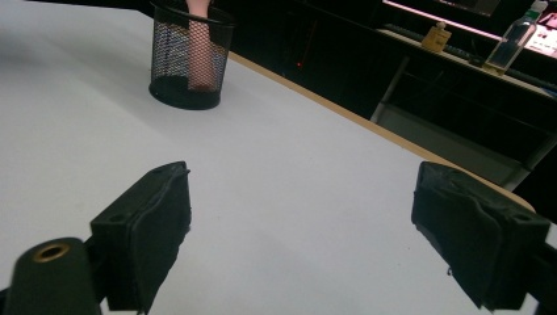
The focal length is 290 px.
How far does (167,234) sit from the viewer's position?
2.94 inches

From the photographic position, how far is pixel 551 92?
3.271 feet

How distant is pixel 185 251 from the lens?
0.176m

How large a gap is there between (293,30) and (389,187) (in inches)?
61.21

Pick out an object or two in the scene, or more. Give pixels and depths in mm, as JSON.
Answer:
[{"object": "pink handle", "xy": [199, 64], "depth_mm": 299}]

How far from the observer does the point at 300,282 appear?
0.182m

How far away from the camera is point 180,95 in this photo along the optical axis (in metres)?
0.313

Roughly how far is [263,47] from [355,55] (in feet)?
1.741

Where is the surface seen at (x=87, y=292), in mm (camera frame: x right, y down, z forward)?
(-31, 22, 46)

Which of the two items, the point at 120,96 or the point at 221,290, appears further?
the point at 120,96

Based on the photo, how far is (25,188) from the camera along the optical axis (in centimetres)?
17.8

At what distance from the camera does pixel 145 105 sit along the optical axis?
30.2 cm

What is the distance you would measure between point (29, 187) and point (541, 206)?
2.364m

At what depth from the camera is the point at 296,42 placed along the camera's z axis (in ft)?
5.771

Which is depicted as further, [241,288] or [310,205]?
[310,205]

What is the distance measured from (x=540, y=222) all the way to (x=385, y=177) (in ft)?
0.888

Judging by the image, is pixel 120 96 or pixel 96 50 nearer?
pixel 120 96

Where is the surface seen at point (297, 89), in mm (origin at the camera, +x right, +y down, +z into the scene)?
(39, -132, 549)
